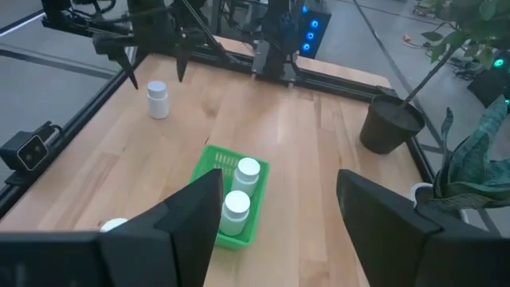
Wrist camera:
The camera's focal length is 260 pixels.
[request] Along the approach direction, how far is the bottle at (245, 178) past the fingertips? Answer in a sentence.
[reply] Moving straight along its axis, the tool tip reaches the level of the bottle at (245, 178) after 26.8 centimetres.
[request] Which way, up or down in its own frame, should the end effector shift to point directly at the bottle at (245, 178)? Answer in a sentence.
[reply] In gripper coordinates, pointing straight at the bottle at (245, 178) requires the gripper to move down.
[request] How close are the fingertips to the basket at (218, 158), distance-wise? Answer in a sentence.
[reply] From the fingertips, the distance to the basket at (218, 158) comes to 35.8 centimetres.
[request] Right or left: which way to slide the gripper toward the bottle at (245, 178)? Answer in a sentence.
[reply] To grasp the bottle at (245, 178), the jaws have to slide left.
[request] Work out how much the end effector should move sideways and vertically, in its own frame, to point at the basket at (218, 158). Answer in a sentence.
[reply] To line the gripper up with the basket at (218, 158) in its own frame, it should move 7.5 centimetres to the left and 13.1 centimetres down.
